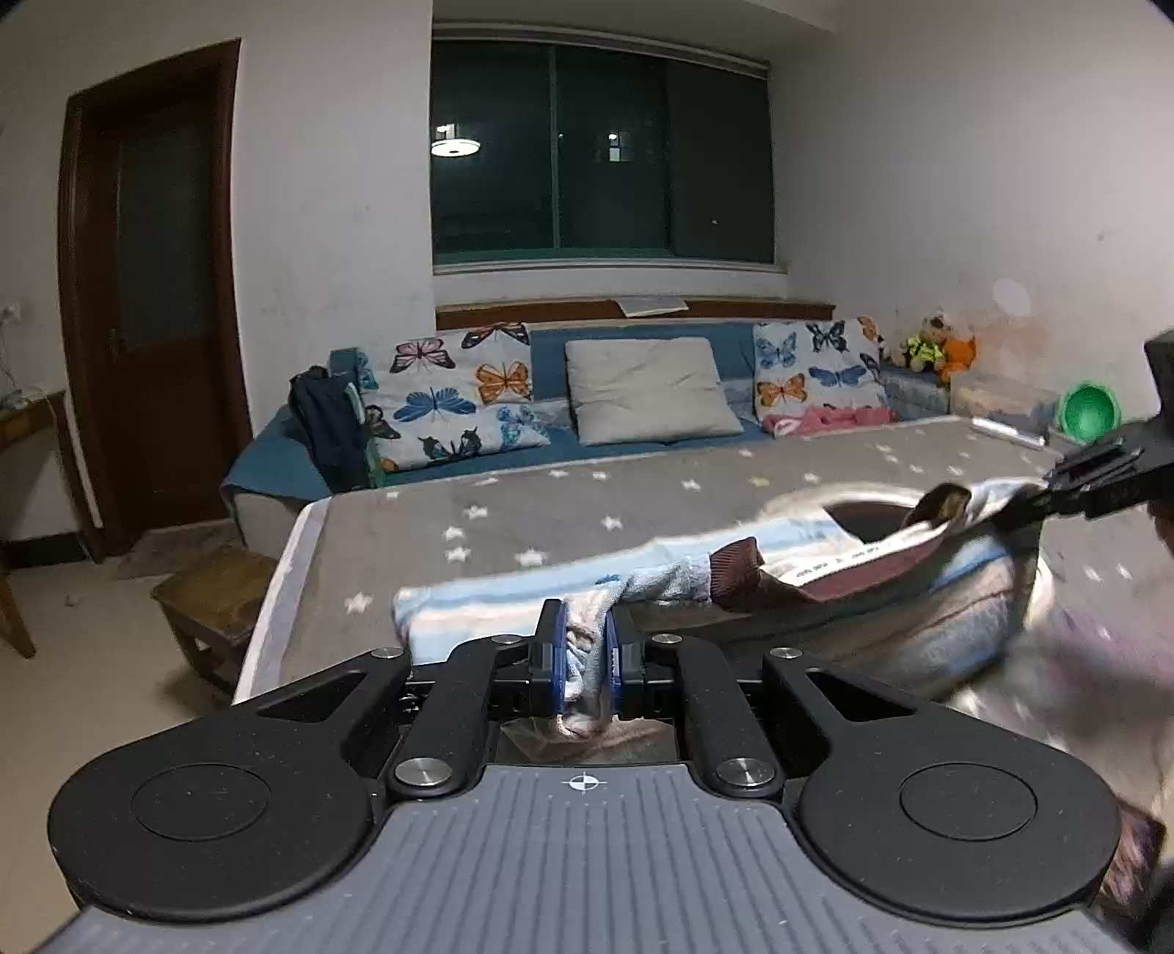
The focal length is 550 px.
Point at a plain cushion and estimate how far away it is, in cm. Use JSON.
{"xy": [633, 389], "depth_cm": 197.5}
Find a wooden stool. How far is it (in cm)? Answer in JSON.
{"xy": [210, 601], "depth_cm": 87.0}
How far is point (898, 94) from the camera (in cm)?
180.9
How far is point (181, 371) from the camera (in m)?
1.882
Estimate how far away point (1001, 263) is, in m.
1.621
